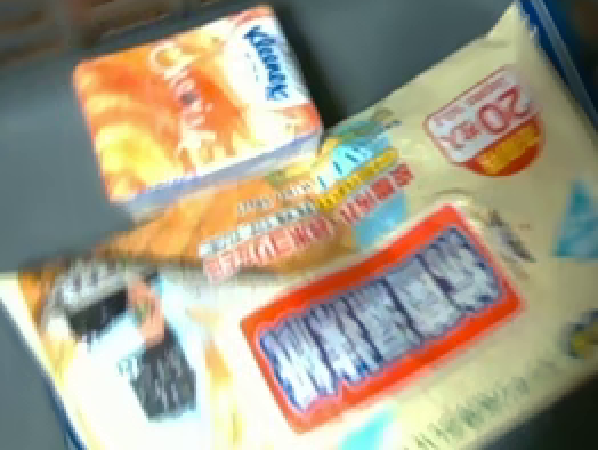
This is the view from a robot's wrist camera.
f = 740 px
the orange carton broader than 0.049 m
Yes
